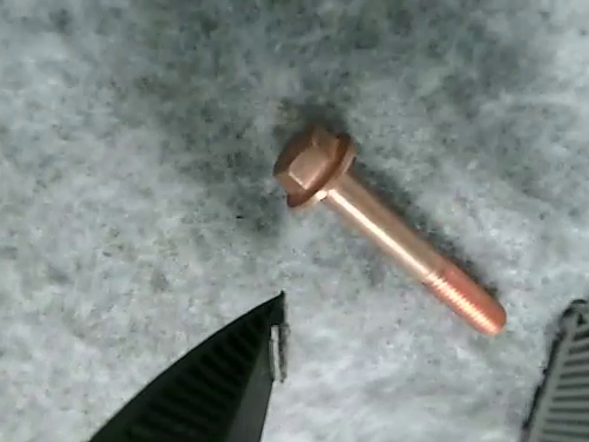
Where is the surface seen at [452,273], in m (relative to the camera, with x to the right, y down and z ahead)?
(0.041, 0.014, 0.138)

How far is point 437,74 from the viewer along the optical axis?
0.129 m

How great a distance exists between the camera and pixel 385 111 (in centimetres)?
13.1

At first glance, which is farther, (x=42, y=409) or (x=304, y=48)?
(x=42, y=409)

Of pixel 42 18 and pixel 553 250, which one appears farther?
pixel 553 250

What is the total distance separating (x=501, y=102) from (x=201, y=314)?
0.314 ft

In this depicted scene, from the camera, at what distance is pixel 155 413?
3.59 inches

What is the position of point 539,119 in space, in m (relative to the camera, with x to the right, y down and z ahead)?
(0.062, -0.026, 0.134)

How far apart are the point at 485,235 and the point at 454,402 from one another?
55 millimetres

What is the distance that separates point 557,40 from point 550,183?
0.036 m

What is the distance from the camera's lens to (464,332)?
0.499ft

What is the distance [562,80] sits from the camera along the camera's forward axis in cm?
13.1

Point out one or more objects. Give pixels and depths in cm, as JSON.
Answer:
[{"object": "copper bolt", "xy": [385, 231], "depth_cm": 13.3}]

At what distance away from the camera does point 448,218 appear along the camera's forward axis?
141 mm

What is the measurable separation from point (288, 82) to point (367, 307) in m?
0.065

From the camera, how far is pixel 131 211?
135mm

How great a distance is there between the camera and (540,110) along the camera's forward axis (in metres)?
0.133
